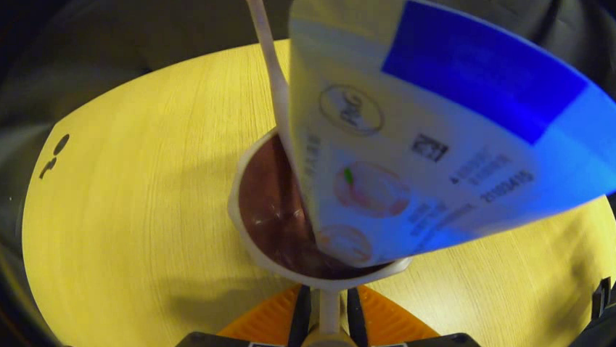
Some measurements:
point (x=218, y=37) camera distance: 30.7 cm
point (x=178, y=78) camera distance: 30.4 cm
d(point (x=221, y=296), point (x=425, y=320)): 16.3 cm
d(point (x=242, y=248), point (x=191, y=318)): 8.6 cm
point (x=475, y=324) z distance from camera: 11.9 cm
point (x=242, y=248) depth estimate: 17.0 cm
